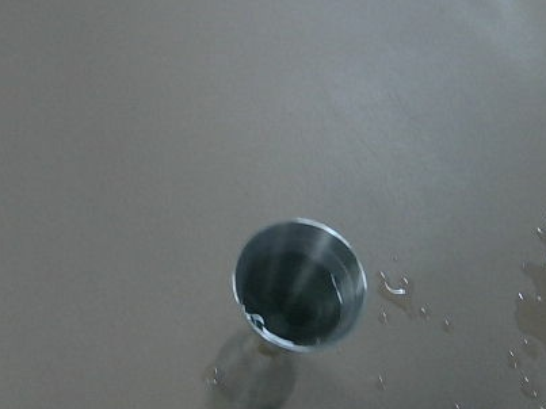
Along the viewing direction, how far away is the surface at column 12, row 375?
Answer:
296 mm
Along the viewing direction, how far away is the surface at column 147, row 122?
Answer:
383 mm
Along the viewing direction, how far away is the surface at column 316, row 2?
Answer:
458 mm
